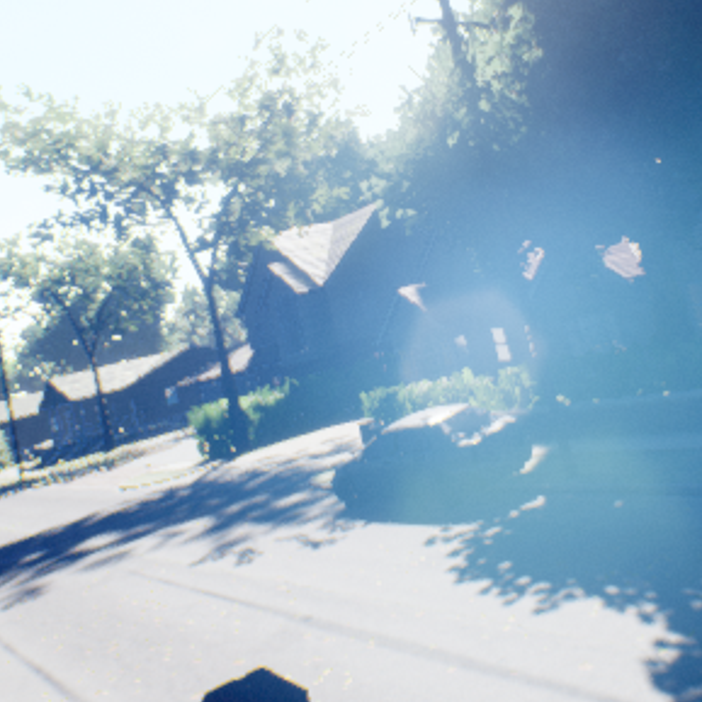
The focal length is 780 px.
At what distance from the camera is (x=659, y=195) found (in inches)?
612

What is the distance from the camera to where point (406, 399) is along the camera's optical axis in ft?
79.1

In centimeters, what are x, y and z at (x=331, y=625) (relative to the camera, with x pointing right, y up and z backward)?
(-18, -347, -1114)

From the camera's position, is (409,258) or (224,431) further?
(409,258)

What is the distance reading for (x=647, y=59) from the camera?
43.0ft

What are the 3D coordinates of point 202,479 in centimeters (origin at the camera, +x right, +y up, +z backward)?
(-514, -428, -2988)

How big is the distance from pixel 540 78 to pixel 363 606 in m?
8.96

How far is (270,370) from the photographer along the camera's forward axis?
51161 mm

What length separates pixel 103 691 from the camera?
11294 millimetres

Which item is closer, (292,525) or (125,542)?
(292,525)

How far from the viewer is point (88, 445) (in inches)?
2499

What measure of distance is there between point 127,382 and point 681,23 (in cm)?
6340

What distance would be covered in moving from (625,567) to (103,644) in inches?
316

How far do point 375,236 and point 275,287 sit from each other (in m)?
6.57

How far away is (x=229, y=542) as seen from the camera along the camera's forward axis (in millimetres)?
18119

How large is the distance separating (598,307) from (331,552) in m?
16.6

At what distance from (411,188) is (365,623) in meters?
10.6

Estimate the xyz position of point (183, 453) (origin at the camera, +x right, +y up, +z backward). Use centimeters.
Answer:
(-861, -492, -4390)

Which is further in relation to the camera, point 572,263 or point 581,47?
point 572,263

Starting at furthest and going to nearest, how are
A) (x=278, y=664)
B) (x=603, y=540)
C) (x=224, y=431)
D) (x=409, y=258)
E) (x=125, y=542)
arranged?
(x=409, y=258), (x=224, y=431), (x=125, y=542), (x=603, y=540), (x=278, y=664)

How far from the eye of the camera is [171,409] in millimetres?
72151

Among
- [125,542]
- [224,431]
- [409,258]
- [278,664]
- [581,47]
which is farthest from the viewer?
[409,258]

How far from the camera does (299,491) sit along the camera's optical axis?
21.8m
